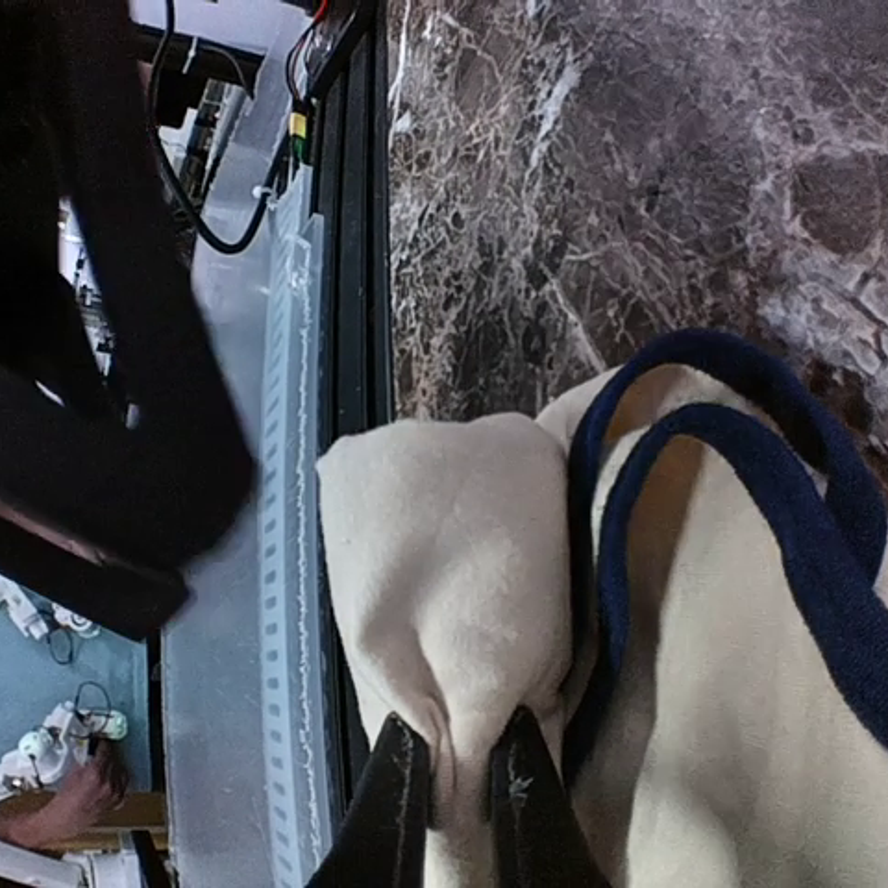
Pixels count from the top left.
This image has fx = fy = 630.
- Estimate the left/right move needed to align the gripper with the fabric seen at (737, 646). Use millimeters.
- right 36 mm
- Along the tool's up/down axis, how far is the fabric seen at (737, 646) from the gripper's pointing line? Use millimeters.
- up 32 mm
